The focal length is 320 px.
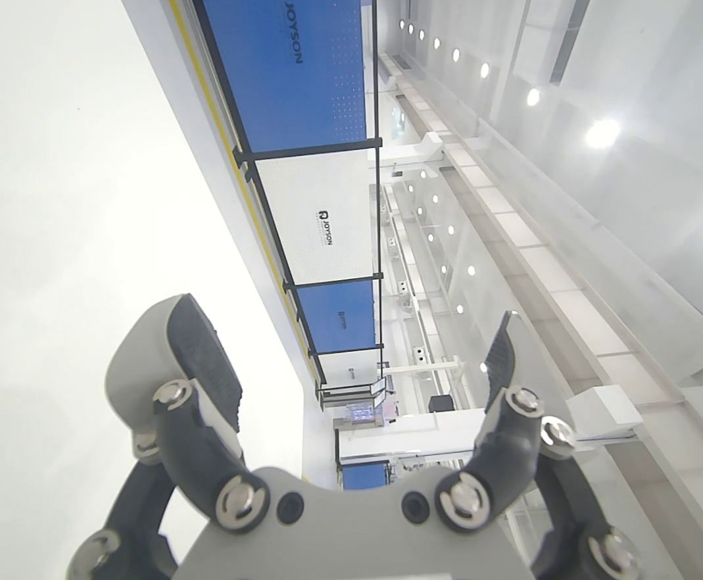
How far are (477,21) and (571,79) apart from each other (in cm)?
258.8

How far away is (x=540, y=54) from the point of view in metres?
4.01

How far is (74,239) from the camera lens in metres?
0.23

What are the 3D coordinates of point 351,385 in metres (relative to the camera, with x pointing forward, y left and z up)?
(4.573, -0.001, -1.465)

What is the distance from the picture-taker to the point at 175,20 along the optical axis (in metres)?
1.50

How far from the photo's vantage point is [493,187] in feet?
16.19

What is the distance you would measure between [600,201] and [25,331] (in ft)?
15.08

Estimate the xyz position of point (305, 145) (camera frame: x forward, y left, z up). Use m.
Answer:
(2.166, 0.331, 1.040)

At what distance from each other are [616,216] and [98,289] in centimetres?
443.3

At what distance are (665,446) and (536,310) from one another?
6.386ft

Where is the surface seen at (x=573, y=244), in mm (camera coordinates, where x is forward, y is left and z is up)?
(3797, -2818, 582)

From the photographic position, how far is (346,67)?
1862 mm

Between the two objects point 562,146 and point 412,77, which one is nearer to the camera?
point 562,146

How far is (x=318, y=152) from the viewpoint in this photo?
7.180ft

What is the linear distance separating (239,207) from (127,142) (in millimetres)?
2084

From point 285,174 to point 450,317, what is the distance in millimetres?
4587

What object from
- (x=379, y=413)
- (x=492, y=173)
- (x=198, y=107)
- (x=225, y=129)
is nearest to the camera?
(x=198, y=107)

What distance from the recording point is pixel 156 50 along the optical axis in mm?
1357

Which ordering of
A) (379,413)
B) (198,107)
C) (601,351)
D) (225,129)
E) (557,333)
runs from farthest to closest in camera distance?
(379,413), (557,333), (601,351), (225,129), (198,107)

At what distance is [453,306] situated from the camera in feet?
18.74

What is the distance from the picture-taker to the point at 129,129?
297 millimetres

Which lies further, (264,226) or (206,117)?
(264,226)

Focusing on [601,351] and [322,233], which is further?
[601,351]
